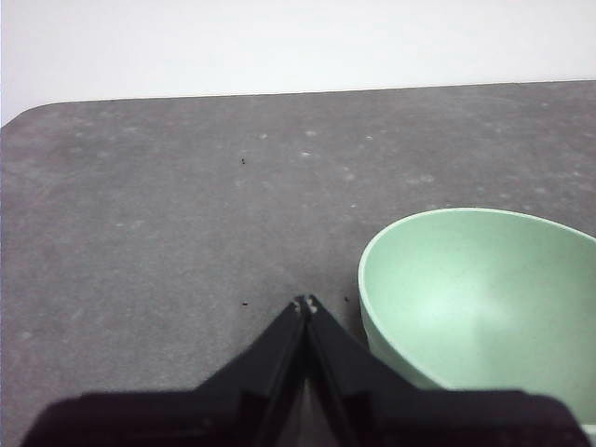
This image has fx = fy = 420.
What is the distance between the camera and the green bowl at column 483, row 303?
27.2 cm
Please compare point column 139, row 149 and point column 13, row 23 and say which is nearer to the camera.
Point column 139, row 149
Quick check: how far is point column 455, row 272 from the green bowl at column 483, row 303?
2.6 cm
Estimate the distance from the camera to point column 562, row 209.
41.6 cm
What's the depth of point column 575, row 105 in this frame?
69.2 cm
Point column 99, row 168 and point column 455, row 272: which is further from the camera?
Point column 99, row 168
